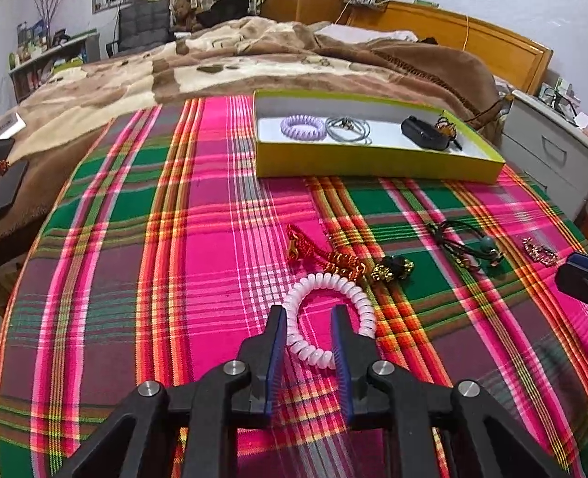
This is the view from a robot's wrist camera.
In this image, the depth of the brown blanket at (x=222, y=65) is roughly 72.0 cm.
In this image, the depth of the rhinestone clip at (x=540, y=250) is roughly 19.9 cm.
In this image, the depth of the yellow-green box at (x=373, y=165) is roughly 24.1 cm.
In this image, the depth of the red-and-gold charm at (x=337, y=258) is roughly 17.6 cm.
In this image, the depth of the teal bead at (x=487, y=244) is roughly 18.9 cm.
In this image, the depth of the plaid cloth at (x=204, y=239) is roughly 18.3 cm.
